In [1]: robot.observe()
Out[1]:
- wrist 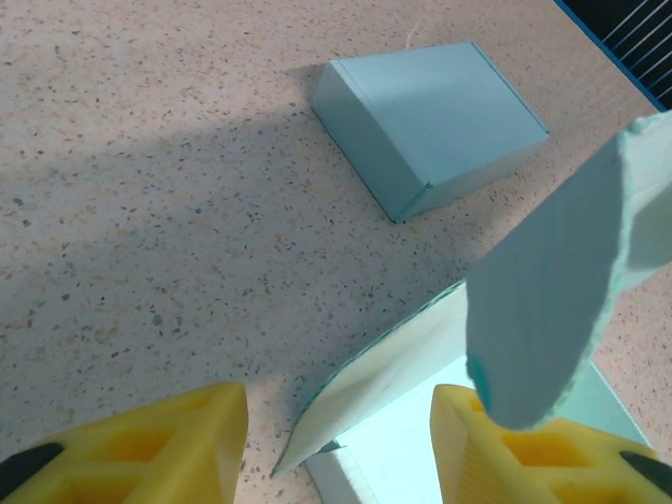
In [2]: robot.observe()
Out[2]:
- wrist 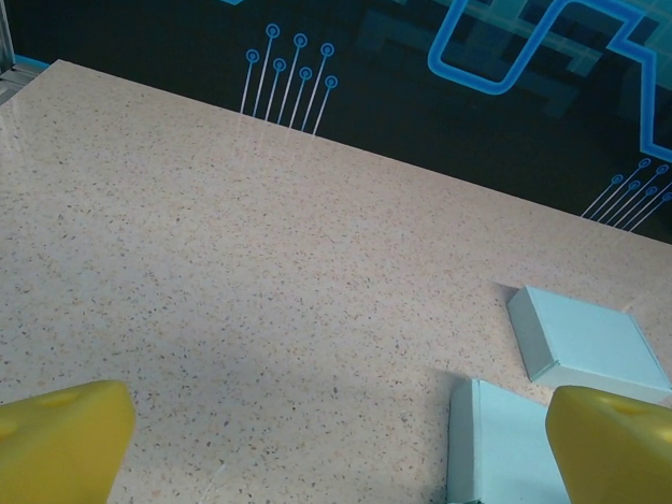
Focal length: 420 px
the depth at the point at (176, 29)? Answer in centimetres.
53.2

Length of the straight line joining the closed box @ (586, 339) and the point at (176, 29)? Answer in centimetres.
61.5

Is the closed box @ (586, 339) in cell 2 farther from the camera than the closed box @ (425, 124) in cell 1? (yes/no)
yes

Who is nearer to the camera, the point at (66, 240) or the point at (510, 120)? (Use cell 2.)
point at (66, 240)

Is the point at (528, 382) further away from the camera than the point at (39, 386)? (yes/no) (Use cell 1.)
no

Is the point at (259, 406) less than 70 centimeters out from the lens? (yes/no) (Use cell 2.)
yes

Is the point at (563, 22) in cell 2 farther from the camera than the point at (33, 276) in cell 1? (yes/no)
yes

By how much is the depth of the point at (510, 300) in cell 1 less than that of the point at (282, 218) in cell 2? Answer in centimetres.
41.5

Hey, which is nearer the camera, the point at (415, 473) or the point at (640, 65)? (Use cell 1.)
point at (415, 473)

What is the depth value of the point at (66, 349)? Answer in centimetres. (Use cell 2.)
30.8

